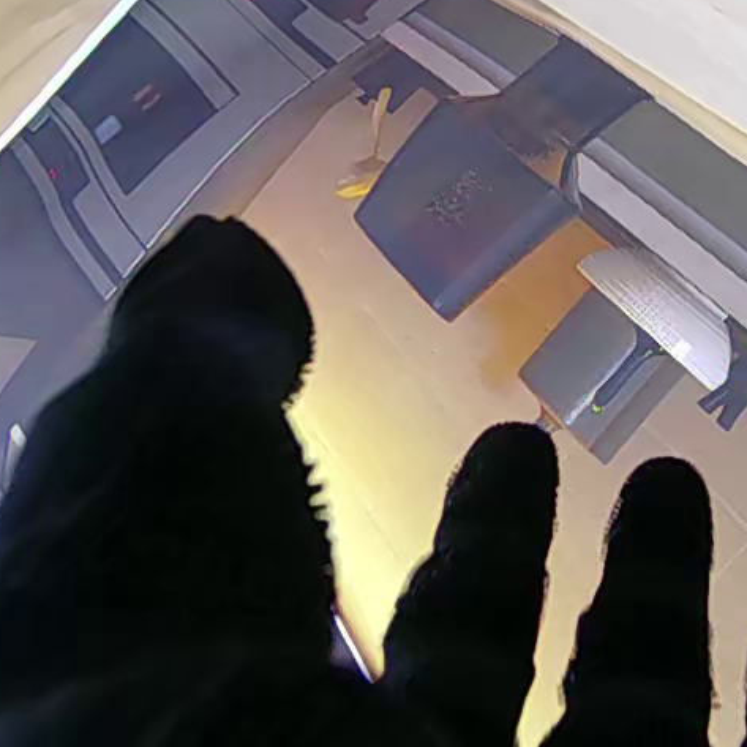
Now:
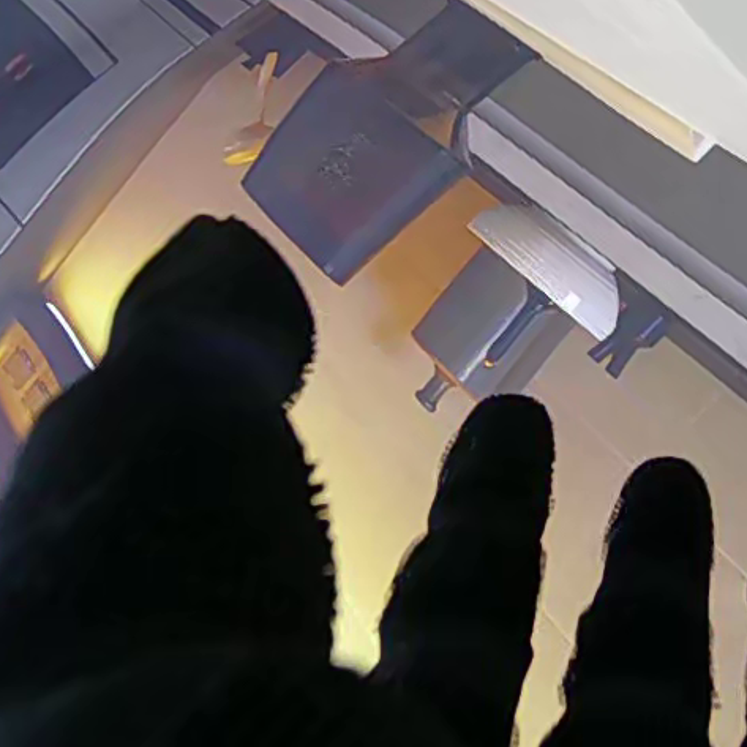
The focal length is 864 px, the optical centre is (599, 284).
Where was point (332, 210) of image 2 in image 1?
[442, 246]
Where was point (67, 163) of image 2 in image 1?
[190, 191]
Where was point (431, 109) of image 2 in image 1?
[542, 148]
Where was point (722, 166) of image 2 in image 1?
out of view
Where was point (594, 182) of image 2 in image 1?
[706, 227]
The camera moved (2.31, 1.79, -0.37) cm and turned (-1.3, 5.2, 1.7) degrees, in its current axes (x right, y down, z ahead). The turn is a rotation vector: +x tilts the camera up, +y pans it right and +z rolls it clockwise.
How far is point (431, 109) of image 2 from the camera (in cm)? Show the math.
Match in image 1: (542, 148)
Lens distortion: small
With the camera's turn undone = (542, 148) rotated by (1.3, -5.2, -1.7) degrees = (458, 129)
Shift in x = 458 - 431 = 27 px
Pixels from centre = 458 - 599 = -141 px
Depth = (focal length * move right - pixels from centre * move ahead) / shift = (864 * 2.31 - (-141) * (-0.37)) / 27 = (1995.84 - 52.17) / 27 = 1943.67 / 27 = 72.0 cm
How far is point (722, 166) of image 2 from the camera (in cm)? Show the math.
Match in image 1: out of view, so can't triangulate
Depth ≈ 60.5 cm
